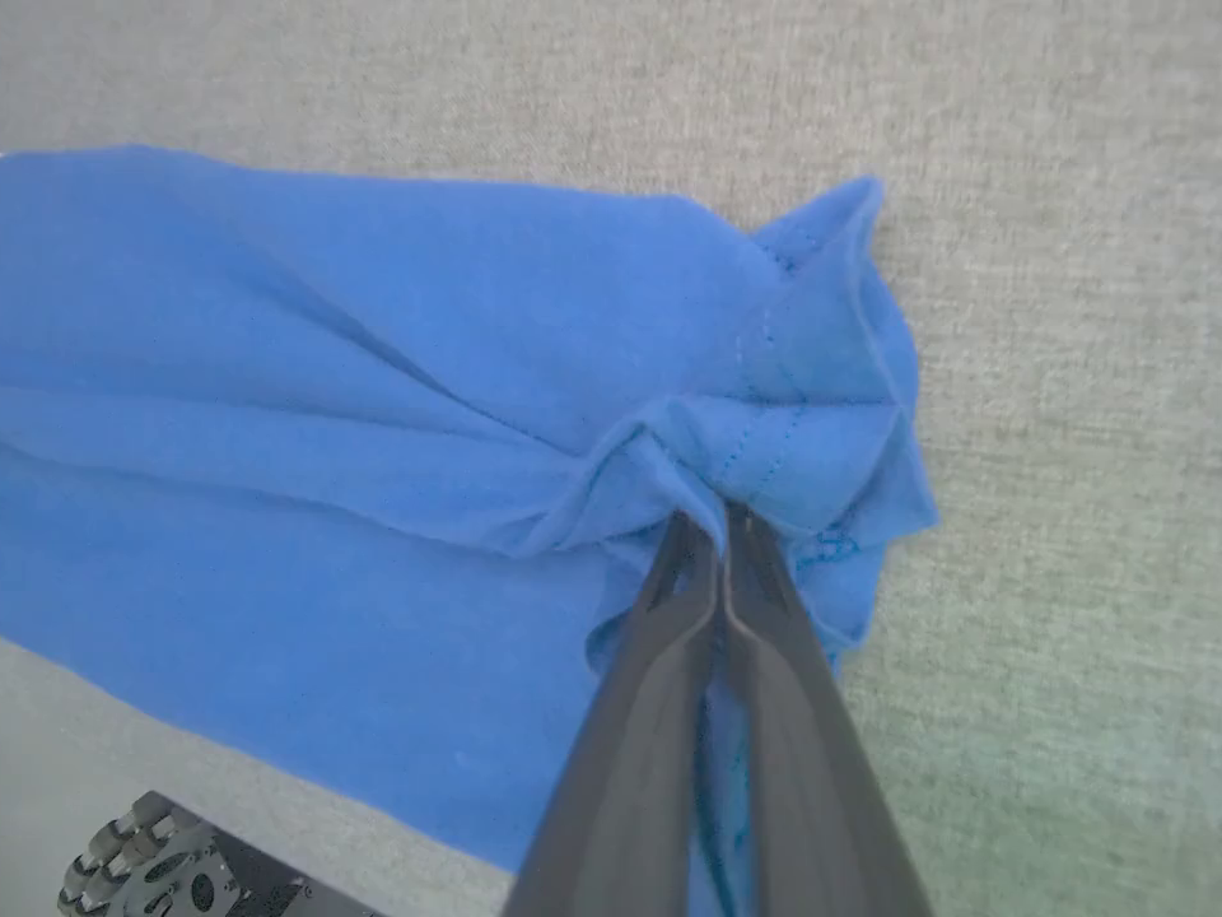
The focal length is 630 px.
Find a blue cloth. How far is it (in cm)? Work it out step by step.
Position in the image: (322, 412)
Opposite edges: (373, 803), (416, 181)
Size in pixels = sqrt((416 - 373)**2 + (803 - 181)**2) = 623 px
True size ~ 13.4 cm
Depth = focal length * true size / size in pixels = 630 * 13.4 / 623 = 13.6 cm
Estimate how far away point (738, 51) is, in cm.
10.9
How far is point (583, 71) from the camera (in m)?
0.120
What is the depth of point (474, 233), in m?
0.119
